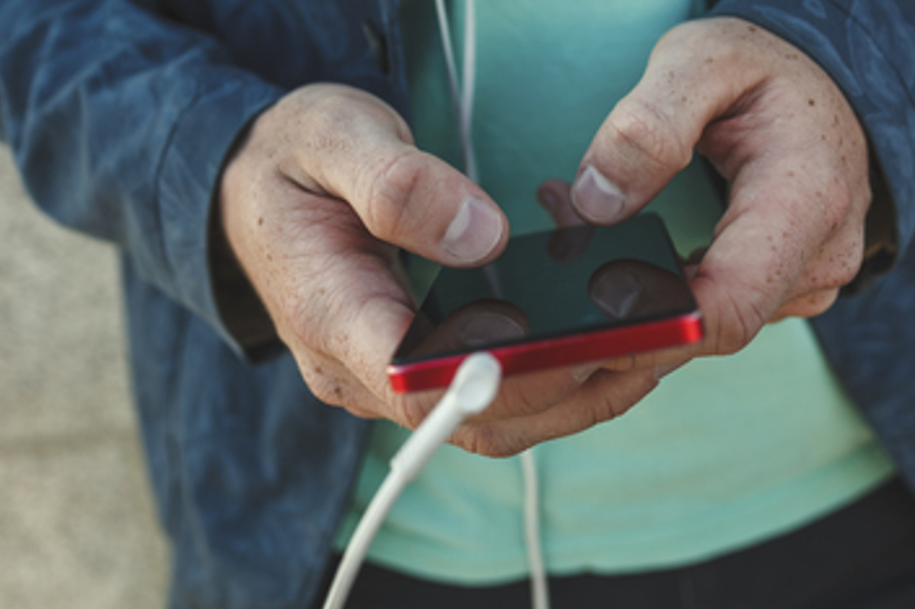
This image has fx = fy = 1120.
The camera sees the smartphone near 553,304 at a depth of 25.9cm.
